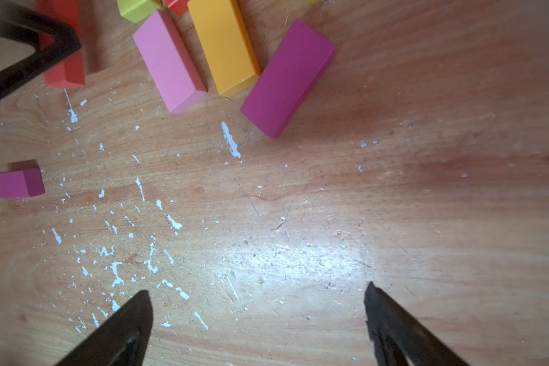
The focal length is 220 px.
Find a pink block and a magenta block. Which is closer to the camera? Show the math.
Pink block: pixel (157, 40), depth: about 16.1 cm
Magenta block: pixel (22, 183), depth: about 25.0 cm
Comparison: 16.1 < 25.0
Closer to the camera: pink block
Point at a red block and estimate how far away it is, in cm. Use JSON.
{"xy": [56, 2], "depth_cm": 18.0}
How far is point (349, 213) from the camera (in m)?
0.150
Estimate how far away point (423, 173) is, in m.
0.132
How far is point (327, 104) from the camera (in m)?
0.144
